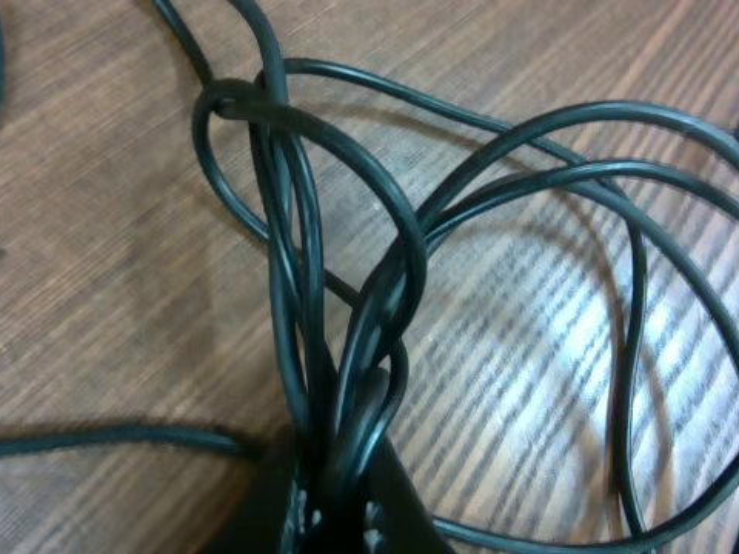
Q1. how much farther is the spot at x=522, y=400 compared to the spot at x=77, y=250
Answer in inches.
A1. 1.1

Q2. Depth to the spot at x=461, y=271, please. Answer in inches.
A2. 5.1

Q3. how far away is the spot at x=224, y=250 from the camera in this shot
Answer in inches.
A3. 4.3

Q4. quick q: the spot at x=568, y=56 farther from cam than the spot at x=143, y=96? Write 1 for yes and 0 for no.
A4. 1

Q5. Camera distance of the spot at x=137, y=328? Answer in inches.
A5. 3.9

